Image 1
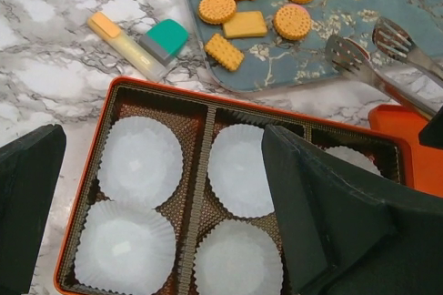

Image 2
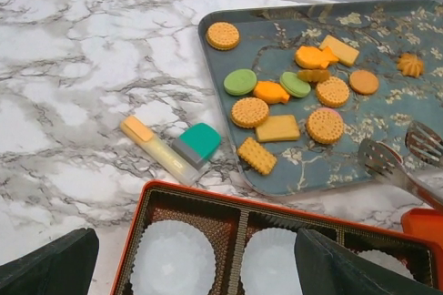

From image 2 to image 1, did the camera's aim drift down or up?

Down.

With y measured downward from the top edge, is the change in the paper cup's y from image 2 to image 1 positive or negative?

Negative.

